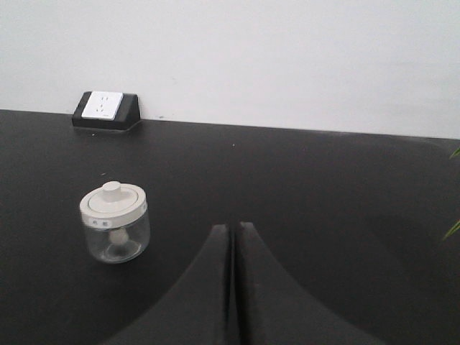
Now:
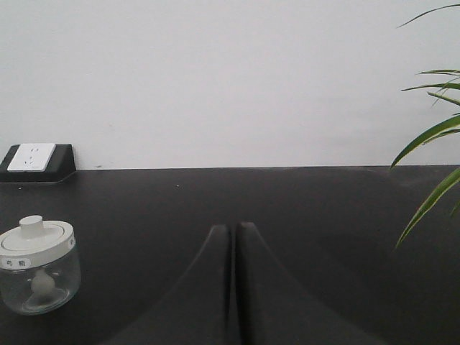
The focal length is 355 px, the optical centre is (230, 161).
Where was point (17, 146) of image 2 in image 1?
[89, 93]
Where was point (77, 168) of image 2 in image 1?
[142, 117]
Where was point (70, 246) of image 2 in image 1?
[142, 210]
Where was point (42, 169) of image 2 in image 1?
[112, 118]
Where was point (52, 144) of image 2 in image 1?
[119, 93]
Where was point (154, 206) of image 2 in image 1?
[211, 166]
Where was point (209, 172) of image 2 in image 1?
[265, 132]
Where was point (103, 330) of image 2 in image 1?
[169, 284]
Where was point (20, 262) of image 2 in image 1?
[104, 223]
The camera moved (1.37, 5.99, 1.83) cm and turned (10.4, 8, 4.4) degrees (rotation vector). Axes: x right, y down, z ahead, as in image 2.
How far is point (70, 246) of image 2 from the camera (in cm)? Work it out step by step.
Match in image 1: (142, 210)
Lens distortion: small
Corrected for the turn = (142, 210) rotated by (-10.4, -8, -4.4) degrees = (89, 292)
Parallax in y = 292 - 246 = 46 px
Pixels from centre = 292 - 161 = 131 px
Depth = (focal length × move down - pixels from centre × move ahead) / parallax = (355 × 5.99 - 131 × 1.83) / 46 = (2126.45 - 239.73) / 46 = 1886.72 / 46 = 41.0 cm
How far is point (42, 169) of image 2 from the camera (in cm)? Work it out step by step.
Match in image 1: (112, 118)
Lens distortion: small
Corrected for the turn = (112, 118) rotated by (-10.4, -8, -4.4) degrees = (54, 194)
Parallax in y = 194 - 169 = 25 px
Pixels from centre = 194 - 161 = 33 px
Depth = (focal length × move down - pixels from centre × move ahead) / parallax = (355 × 5.99 - 33 × 1.83) / 25 = (2126.45 - 60.39) / 25 = 2066.06 / 25 = 82.6 cm
